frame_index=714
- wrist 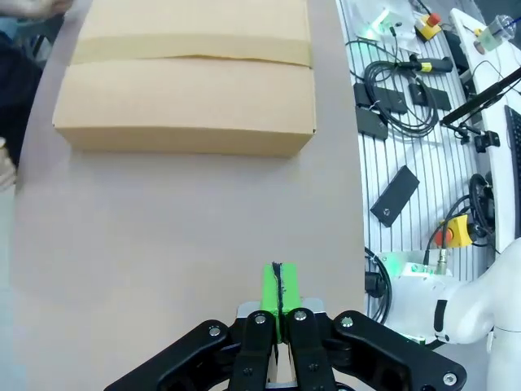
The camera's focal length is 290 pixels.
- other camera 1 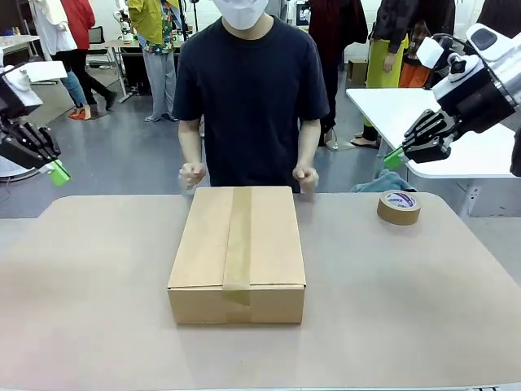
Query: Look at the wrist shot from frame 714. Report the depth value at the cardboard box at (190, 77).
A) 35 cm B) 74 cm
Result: A)
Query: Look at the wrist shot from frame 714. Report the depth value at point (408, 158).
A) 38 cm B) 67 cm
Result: B)
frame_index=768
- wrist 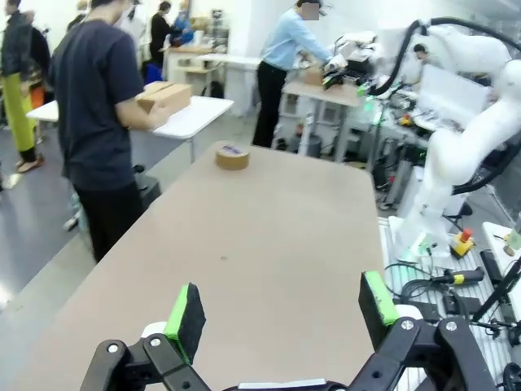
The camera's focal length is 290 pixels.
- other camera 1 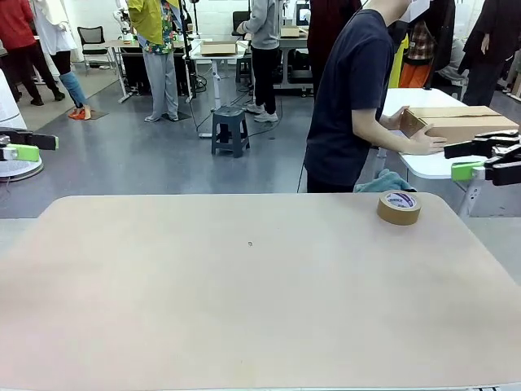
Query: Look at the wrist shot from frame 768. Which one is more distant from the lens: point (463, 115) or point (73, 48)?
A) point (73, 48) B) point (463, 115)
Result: B)
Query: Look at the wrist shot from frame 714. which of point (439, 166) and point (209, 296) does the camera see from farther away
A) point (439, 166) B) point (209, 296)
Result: A)
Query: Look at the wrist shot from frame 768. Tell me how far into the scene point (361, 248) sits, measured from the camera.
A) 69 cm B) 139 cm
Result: A)
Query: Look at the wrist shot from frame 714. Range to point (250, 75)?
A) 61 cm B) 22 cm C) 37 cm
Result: C)
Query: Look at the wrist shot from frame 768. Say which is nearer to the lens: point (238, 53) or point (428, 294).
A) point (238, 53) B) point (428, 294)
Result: B)
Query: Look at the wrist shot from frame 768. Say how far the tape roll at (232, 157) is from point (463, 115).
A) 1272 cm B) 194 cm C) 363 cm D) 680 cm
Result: B)
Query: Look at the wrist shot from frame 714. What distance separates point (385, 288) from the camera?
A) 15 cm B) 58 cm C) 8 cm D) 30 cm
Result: B)
